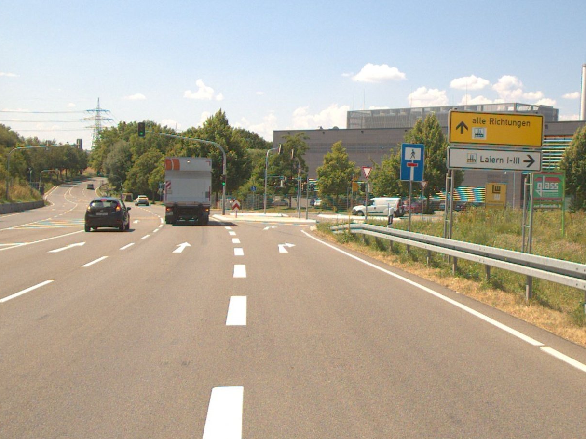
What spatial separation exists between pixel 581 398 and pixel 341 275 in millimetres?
9985

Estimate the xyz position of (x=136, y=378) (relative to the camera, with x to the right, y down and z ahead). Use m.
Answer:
(-1.34, 1.30, 6.82)

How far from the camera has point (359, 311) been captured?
35.6ft

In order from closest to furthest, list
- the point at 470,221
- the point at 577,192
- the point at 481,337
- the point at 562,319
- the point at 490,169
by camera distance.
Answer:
the point at 481,337
the point at 562,319
the point at 490,169
the point at 470,221
the point at 577,192

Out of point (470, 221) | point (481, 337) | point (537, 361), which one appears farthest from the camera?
point (470, 221)

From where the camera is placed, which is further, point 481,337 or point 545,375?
point 481,337

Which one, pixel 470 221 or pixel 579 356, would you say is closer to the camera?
pixel 579 356

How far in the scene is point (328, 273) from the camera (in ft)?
53.5

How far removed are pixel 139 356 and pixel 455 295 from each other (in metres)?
6.52

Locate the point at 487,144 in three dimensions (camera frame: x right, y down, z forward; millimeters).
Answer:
(4514, -1649, 17780)

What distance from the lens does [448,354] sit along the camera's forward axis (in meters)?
7.77

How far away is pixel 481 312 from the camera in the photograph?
423 inches

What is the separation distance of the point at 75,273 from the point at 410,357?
1006 cm

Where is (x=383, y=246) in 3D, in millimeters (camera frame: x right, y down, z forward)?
(2721, 791, 23291)

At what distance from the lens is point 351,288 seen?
13.6m

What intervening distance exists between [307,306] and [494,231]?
30.1m

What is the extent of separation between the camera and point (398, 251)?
2142 centimetres

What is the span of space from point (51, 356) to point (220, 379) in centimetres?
189

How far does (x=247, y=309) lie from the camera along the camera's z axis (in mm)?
11026

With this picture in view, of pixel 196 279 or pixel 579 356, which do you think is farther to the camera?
pixel 196 279

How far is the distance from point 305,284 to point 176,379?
7.67 metres

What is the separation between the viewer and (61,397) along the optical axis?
6.21m

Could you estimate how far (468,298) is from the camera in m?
12.4
